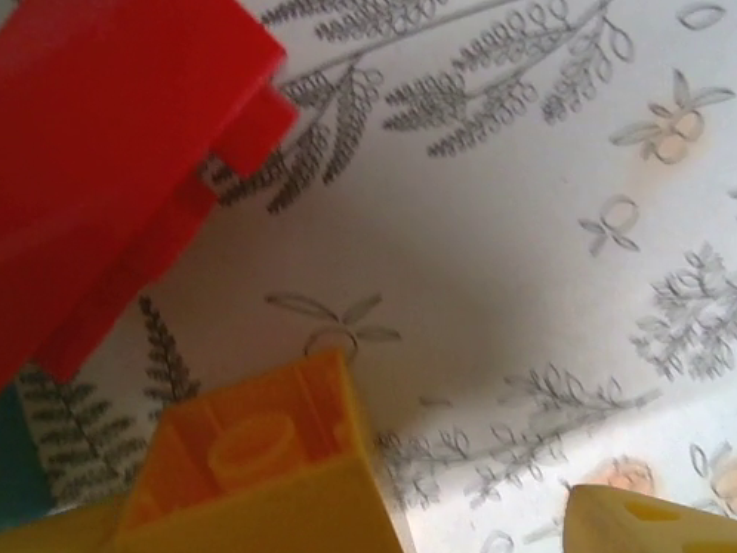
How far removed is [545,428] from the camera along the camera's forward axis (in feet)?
0.347

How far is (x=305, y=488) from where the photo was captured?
0.217 feet

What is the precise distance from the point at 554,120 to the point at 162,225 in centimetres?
6.1

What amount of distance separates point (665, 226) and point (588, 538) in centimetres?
5.2

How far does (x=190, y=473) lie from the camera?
82 mm

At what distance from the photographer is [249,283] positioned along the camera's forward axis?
9.1 cm

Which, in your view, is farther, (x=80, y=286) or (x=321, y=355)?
(x=321, y=355)

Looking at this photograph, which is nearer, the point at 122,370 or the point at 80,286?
the point at 80,286

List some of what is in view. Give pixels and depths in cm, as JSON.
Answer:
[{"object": "big red lego", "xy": [55, 169], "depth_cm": 5.3}, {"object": "orange-yellow lego", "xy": [265, 516], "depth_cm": 6.7}]

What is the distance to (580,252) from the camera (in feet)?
0.316

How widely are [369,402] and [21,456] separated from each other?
0.057 metres

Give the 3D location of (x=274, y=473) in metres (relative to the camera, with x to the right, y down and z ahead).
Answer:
(-0.012, 0.024, 0.069)

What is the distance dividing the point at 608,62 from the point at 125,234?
0.240ft

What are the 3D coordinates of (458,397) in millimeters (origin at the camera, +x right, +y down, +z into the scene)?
(16, 21, 101)

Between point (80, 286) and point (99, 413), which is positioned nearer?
point (80, 286)

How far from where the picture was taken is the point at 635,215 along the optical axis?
9.6 cm

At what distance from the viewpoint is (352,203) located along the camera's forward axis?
89 millimetres

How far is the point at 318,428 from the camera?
0.079 meters
